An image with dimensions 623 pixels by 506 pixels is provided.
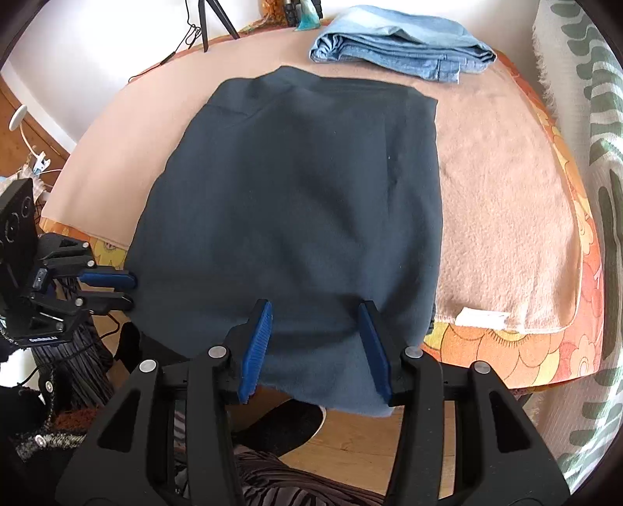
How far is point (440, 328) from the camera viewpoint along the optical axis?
143 millimetres

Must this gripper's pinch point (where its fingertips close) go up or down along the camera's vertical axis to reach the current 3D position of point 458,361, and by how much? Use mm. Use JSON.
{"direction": "down", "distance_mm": 44}

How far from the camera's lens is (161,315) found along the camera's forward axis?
0.146 metres

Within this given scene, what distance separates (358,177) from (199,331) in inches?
5.42

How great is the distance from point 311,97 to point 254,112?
0.186 feet

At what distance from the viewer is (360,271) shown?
0.405 feet

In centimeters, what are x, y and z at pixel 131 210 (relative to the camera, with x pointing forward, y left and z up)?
(22.4, 21.4, 4.2)

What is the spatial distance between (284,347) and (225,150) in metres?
0.166

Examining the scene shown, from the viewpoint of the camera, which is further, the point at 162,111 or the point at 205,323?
the point at 162,111

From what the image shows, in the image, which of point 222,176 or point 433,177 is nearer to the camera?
point 433,177

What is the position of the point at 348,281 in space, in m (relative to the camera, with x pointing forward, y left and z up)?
(0.124, -0.019, -0.019)

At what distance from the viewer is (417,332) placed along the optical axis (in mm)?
110

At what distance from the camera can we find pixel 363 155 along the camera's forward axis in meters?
0.140

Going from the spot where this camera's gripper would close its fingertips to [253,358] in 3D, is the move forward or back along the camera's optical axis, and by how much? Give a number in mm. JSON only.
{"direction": "back", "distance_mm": 50}

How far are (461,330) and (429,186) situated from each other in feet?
0.333

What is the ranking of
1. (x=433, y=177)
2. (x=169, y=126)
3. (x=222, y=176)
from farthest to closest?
(x=169, y=126)
(x=222, y=176)
(x=433, y=177)

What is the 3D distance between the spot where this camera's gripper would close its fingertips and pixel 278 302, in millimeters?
21

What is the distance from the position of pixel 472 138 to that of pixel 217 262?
26.5 centimetres

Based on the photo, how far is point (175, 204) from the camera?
0.177 metres

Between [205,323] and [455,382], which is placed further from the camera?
[205,323]

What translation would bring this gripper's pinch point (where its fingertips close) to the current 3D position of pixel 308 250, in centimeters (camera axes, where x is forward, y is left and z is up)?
(0.5, 0.3, 3.4)

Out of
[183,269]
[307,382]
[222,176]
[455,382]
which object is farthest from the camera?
[222,176]

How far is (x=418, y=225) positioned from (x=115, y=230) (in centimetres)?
31.3

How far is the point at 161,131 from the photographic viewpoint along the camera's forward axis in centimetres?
27.4

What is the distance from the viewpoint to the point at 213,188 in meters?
0.177

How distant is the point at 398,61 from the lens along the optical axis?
236 mm

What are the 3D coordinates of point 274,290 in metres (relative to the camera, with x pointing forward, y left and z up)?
(0.136, 0.022, -0.025)
